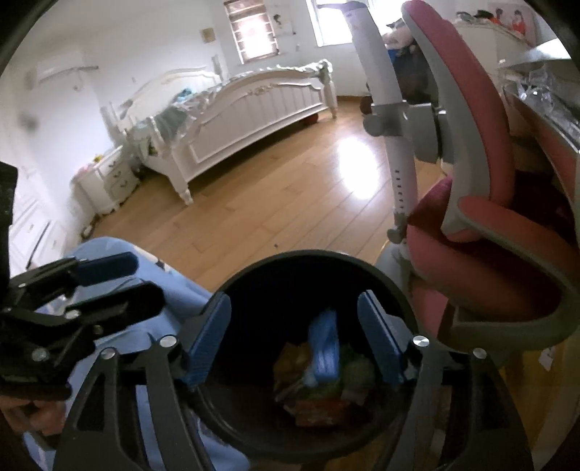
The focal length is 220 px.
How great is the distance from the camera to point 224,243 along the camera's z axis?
1076mm

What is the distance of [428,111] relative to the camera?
235 millimetres

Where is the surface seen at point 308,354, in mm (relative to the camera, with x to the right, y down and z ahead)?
(33, 232, 415)

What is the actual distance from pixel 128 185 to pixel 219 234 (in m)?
1.890

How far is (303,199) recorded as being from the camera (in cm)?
118.5

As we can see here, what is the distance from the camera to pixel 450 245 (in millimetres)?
295

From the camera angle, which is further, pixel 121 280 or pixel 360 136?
pixel 360 136

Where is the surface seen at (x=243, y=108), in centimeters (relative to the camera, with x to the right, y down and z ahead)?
(-37.3, -100.6, 145.8)

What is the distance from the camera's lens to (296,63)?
2.777m

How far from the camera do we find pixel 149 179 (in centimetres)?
222.8

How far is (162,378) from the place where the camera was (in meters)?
0.052

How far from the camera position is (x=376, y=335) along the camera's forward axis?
0.089m

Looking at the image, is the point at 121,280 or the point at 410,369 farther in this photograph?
the point at 121,280

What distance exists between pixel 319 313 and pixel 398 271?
14.24 inches

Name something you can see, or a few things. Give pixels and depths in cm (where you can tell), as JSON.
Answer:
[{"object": "white bed", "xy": [253, 105], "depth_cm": 151.1}, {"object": "blue wipes packet", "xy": [324, 347]}]

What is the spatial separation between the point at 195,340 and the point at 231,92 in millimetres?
1714

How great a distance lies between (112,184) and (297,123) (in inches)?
85.31
